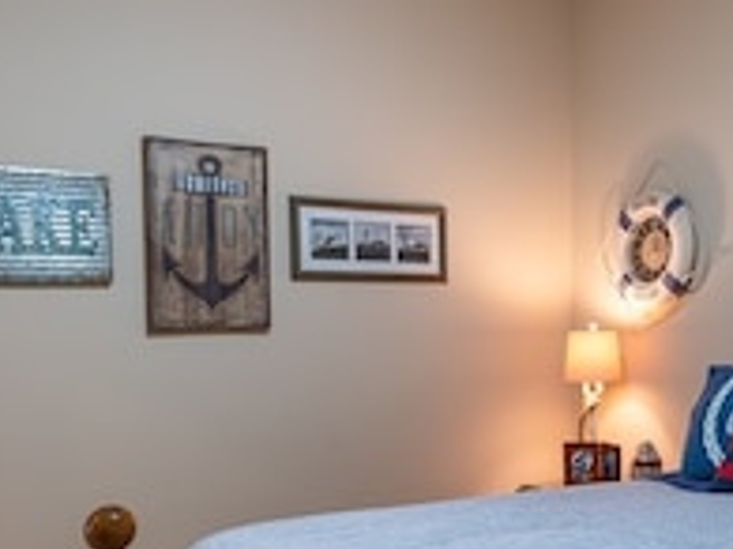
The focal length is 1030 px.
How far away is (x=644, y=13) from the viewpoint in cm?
398

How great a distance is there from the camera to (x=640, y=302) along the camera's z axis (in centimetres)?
390

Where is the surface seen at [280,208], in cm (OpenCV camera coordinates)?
(-26, -22, 377)

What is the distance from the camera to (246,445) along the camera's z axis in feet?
12.1

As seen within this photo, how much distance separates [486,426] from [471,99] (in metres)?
1.30

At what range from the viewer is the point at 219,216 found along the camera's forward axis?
367 cm

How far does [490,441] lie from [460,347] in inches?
15.7

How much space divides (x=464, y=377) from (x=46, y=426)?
1.44 m

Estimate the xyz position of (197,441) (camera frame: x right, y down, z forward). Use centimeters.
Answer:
(-51, 56, 362)

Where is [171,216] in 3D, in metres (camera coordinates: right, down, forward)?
(-0.58, -0.18, 3.61)

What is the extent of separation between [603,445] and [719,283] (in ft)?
2.58

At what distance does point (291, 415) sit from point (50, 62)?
1.33 m

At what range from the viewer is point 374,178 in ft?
12.9

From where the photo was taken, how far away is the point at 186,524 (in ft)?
11.7

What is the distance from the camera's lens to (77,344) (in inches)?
138

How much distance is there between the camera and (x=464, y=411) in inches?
159

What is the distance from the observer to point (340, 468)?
12.5 feet

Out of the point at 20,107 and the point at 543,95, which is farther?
the point at 543,95

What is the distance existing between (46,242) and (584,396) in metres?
2.04
